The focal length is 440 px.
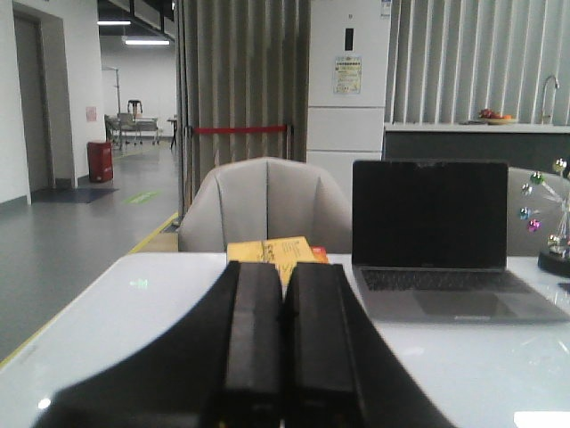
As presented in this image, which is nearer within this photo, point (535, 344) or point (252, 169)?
point (535, 344)

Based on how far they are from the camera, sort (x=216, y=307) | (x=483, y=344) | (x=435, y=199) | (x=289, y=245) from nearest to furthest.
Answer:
1. (x=216, y=307)
2. (x=483, y=344)
3. (x=289, y=245)
4. (x=435, y=199)

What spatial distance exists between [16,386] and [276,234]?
31.31 inches

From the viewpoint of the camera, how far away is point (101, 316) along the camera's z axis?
64.9 centimetres

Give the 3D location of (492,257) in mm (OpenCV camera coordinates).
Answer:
(397, 121, 844)

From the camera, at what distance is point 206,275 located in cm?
81.0

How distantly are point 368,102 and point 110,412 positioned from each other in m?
3.34

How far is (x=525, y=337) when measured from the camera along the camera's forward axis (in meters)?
0.60

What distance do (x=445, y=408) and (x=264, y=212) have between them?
82.1 cm

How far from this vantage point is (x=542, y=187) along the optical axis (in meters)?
0.87

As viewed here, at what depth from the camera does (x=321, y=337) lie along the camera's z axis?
84 mm

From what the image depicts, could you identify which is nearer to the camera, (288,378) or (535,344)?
(288,378)

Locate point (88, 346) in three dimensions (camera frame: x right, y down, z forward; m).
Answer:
(-0.256, 0.197, 0.572)

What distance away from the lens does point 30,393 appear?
0.48 m

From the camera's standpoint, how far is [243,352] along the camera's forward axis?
7.9 centimetres

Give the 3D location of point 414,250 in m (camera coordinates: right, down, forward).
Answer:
(0.248, 0.108, 0.844)

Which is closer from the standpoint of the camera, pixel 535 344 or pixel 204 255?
pixel 535 344

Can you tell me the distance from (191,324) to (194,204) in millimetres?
1070

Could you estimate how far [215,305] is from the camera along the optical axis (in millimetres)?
94

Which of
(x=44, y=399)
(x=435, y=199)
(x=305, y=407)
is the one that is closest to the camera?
(x=305, y=407)

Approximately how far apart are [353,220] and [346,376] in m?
0.78

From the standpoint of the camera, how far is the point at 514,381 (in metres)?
0.51
